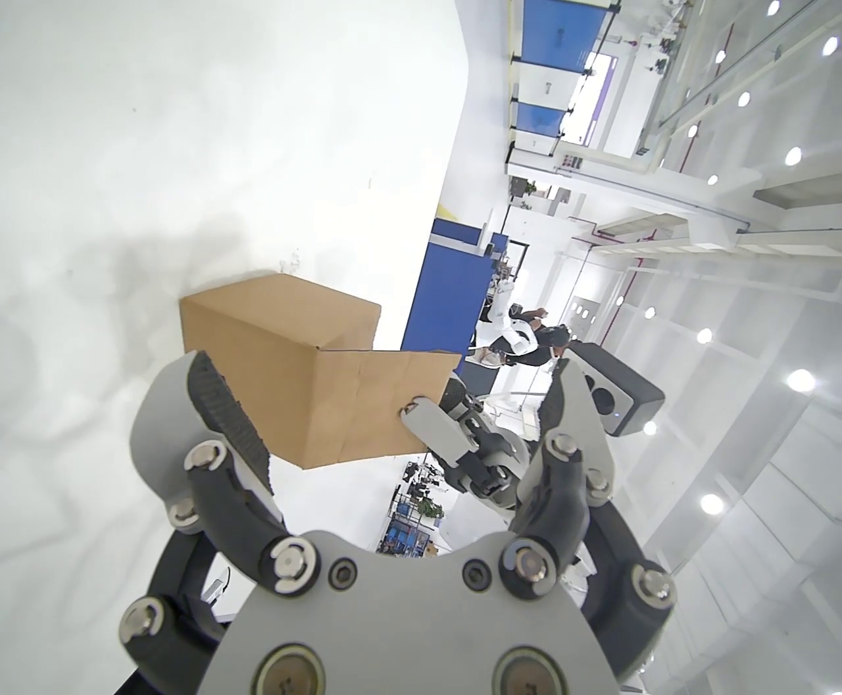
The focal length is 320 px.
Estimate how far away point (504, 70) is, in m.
3.561
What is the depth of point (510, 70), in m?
3.799
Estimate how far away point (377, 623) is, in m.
0.051
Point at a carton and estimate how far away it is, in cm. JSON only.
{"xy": [276, 350], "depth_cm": 15.3}
